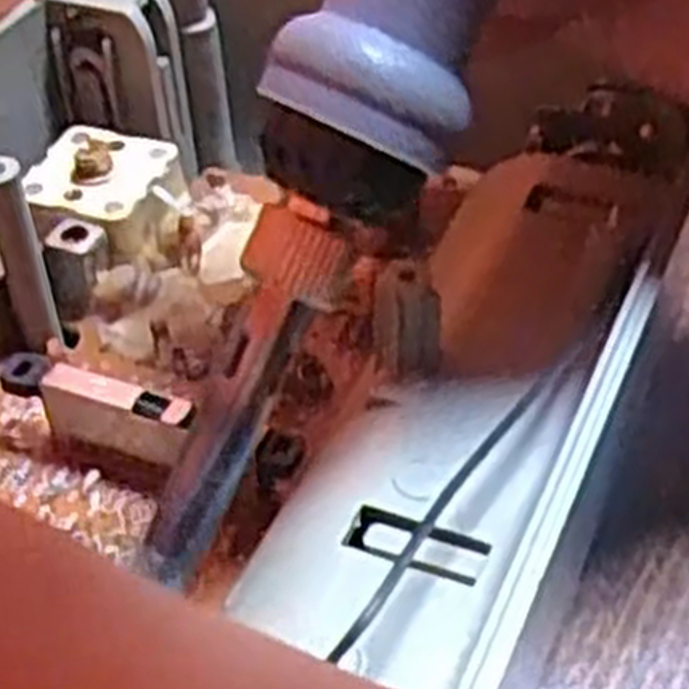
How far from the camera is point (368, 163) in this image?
0.140 metres

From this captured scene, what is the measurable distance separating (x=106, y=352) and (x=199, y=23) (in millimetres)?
65

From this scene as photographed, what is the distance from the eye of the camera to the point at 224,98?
242 mm

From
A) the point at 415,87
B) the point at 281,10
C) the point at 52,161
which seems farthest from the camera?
the point at 281,10

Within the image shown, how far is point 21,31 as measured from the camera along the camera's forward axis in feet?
0.724

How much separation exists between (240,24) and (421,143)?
110 mm

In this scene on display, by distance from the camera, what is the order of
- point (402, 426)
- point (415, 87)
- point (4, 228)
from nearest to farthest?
1. point (415, 87)
2. point (402, 426)
3. point (4, 228)

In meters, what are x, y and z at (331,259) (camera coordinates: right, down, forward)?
(-0.001, -0.009, 0.146)

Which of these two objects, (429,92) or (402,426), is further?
(402,426)

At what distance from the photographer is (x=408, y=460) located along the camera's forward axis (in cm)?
16.3

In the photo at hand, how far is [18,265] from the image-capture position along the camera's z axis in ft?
0.648

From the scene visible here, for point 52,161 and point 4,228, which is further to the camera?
point 52,161

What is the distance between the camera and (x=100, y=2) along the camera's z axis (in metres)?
0.220

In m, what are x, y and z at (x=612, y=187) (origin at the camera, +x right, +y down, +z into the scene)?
(0.041, -0.024, 0.203)

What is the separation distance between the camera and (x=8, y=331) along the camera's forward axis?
20.5 centimetres

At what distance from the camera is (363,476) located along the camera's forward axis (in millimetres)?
163

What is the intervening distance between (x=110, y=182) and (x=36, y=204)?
0.041ft

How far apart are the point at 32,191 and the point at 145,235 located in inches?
0.77

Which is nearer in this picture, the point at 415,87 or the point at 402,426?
the point at 415,87

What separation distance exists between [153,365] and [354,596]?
0.213ft

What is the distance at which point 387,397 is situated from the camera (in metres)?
0.171

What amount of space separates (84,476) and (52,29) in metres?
0.083

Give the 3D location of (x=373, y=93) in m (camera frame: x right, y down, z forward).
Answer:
(0.003, -0.026, 0.138)
